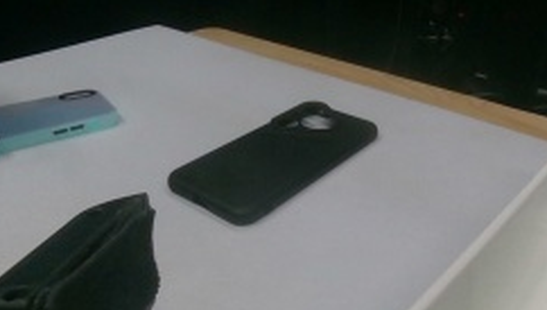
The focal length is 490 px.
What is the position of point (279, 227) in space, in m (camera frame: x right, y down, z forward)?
(0.004, 0.045, 0.302)

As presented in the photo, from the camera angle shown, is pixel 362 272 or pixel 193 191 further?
pixel 193 191

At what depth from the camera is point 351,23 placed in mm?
1561

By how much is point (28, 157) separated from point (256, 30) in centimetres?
135.4

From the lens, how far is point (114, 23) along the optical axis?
1303 mm

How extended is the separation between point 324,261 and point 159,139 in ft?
0.640

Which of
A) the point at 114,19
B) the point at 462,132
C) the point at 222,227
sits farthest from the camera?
the point at 114,19

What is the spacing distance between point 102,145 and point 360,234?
0.728ft

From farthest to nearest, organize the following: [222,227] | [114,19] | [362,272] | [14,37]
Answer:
[114,19], [14,37], [222,227], [362,272]

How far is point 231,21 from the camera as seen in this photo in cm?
164.5

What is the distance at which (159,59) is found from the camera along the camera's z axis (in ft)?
1.878

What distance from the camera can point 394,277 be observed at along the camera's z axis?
0.259m

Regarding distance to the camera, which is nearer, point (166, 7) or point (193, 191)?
point (193, 191)

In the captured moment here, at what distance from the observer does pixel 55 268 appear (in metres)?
0.069

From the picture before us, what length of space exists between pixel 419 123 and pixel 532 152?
0.095 meters

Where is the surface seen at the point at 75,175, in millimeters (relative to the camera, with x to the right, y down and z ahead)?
(-141, 15, 362)

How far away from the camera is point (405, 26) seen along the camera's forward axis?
1520 mm

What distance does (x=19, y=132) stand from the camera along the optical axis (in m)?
0.400

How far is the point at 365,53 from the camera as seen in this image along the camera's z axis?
1594mm

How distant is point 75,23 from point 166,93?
0.849 metres

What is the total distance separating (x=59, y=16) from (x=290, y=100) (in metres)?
0.909

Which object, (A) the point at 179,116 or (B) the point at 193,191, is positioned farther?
(A) the point at 179,116

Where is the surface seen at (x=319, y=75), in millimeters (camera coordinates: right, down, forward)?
(50, -82, 522)
